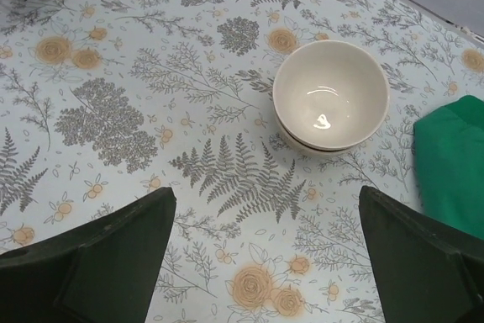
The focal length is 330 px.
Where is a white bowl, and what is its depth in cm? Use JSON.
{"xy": [330, 94], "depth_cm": 37.8}
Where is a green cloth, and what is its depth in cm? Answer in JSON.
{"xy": [480, 166], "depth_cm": 35.4}
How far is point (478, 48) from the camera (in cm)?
49.7
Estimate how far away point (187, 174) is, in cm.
37.2
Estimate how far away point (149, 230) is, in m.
0.118
